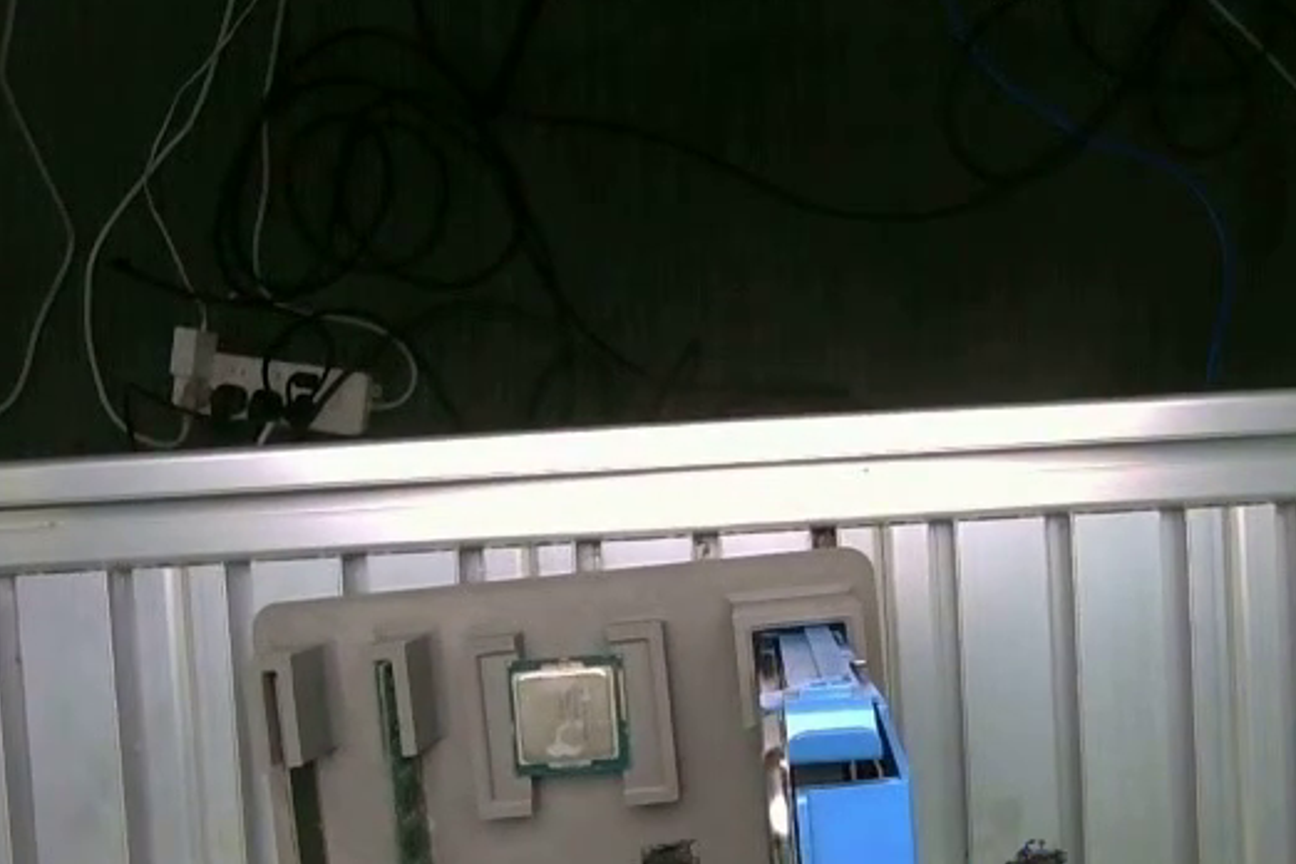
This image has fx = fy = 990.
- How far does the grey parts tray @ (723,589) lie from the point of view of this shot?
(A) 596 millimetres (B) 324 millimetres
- B
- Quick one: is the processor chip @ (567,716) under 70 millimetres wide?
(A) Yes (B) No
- A
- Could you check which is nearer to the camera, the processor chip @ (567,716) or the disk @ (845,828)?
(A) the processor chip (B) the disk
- B
